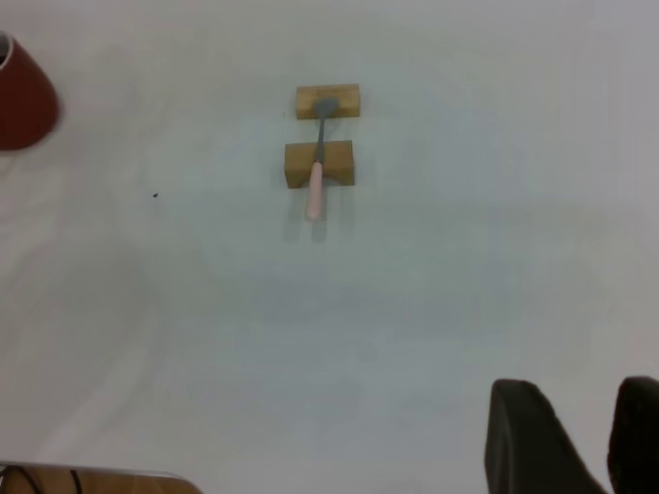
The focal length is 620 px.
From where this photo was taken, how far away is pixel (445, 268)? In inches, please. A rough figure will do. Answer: Pixel (445, 268) sits about 21 inches away.
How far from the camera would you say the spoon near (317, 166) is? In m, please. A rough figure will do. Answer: 0.55 meters.
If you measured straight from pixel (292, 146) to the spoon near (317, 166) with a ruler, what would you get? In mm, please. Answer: Looks like 35 millimeters.
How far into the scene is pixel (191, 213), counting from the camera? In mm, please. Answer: Somewhere near 565 millimeters.
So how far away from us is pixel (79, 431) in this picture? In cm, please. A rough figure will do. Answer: Somewhere near 47 centimeters.
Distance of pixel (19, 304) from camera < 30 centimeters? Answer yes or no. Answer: No
